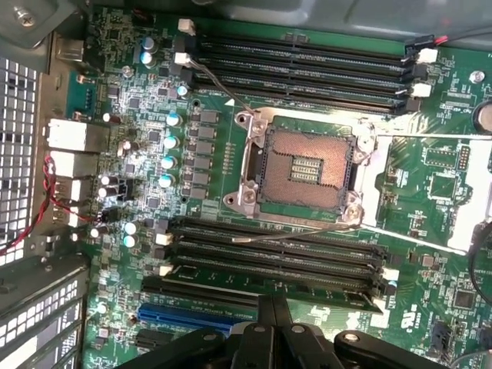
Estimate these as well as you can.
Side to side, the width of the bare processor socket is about 2 inches.
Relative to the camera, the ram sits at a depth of 8 inches.
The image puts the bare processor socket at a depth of 8 inches.
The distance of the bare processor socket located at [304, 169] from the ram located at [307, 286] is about 3 inches.
